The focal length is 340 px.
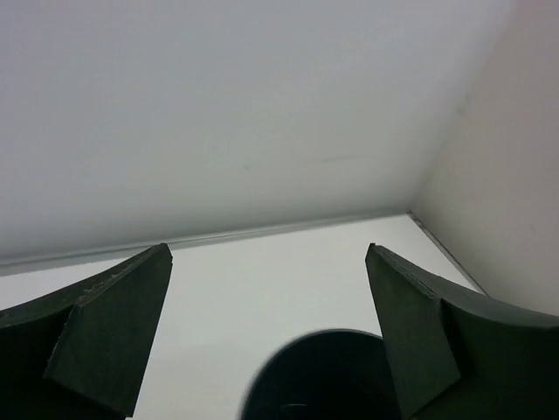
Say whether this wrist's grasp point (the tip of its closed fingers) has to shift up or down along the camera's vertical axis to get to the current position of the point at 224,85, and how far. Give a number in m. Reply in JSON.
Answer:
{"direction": "up", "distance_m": 0.221}

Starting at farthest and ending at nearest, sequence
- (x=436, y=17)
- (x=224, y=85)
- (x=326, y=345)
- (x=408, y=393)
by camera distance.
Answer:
(x=436, y=17) > (x=224, y=85) > (x=326, y=345) > (x=408, y=393)

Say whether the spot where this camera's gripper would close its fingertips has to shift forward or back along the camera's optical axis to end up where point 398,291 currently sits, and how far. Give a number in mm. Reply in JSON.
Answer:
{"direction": "back", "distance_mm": 40}

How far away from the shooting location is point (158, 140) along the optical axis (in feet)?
1.88

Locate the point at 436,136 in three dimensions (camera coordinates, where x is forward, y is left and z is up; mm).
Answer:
(809, -365, 174)

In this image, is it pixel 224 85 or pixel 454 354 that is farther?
pixel 224 85

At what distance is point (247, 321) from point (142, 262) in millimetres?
482

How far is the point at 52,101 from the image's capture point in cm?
48.0

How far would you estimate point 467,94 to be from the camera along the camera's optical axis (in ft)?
2.48

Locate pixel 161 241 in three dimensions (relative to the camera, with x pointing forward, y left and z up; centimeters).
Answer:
(69.6, 24.8, -6.4)

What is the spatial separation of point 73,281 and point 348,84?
599mm

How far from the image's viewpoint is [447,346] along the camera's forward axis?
7.7 cm

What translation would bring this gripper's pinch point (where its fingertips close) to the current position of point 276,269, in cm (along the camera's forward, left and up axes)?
(52.4, 0.6, -9.6)

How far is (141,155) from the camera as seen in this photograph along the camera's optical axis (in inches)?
22.83

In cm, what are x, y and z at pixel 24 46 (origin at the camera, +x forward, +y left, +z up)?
(43.2, 32.8, 20.8)

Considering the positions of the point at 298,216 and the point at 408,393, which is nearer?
the point at 408,393

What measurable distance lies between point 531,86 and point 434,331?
75.0cm

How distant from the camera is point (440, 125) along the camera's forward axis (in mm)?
789

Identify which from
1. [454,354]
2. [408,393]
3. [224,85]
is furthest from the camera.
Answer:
[224,85]

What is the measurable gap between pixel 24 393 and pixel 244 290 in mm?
565

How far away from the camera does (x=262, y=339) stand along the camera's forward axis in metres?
0.56

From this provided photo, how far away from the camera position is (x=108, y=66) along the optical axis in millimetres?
478

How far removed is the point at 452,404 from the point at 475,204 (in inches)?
32.09

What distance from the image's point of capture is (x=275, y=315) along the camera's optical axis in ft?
1.95

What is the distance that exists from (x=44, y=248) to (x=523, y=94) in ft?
3.12

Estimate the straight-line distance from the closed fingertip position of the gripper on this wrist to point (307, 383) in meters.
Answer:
0.27

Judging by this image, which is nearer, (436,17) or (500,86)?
(436,17)
